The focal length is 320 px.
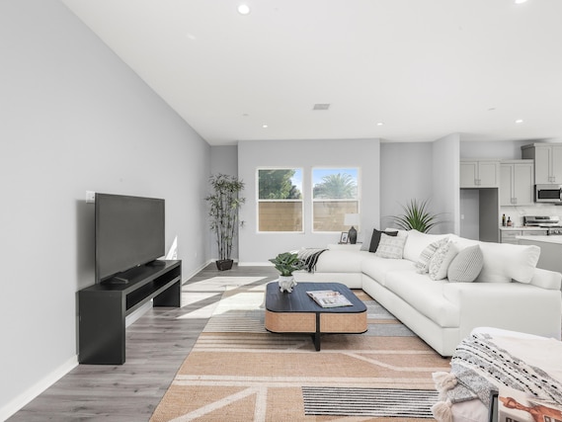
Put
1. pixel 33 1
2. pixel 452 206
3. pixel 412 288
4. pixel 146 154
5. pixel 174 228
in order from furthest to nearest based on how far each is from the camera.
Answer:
pixel 452 206 > pixel 174 228 > pixel 146 154 > pixel 412 288 > pixel 33 1

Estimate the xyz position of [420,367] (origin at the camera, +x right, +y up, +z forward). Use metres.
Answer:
(1.07, -1.21, 2.52)

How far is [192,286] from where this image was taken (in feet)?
16.4

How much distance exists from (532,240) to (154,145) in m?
5.07

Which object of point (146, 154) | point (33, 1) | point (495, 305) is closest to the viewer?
point (33, 1)

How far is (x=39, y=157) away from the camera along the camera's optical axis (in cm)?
207

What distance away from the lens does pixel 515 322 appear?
2638mm

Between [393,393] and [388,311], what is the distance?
1.74 meters

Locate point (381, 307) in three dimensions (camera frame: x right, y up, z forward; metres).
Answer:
(1.22, -1.18, 3.96)

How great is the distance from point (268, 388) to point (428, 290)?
1753 mm

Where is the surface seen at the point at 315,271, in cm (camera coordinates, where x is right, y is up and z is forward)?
(50, -89, 475)

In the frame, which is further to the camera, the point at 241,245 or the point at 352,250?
the point at 241,245

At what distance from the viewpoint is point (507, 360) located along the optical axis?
1.33 meters

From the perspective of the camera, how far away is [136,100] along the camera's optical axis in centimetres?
351

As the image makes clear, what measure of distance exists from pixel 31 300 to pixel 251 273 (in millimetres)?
4211

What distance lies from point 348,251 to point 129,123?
3.66 meters

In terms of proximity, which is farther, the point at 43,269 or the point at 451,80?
the point at 451,80

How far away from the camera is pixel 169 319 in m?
3.48

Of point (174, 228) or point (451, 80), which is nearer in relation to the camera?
point (451, 80)

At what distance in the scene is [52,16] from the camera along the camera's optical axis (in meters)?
2.21

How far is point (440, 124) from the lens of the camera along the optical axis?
5.78 metres

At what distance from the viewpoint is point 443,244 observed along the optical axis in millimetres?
3652

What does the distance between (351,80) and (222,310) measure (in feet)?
10.1
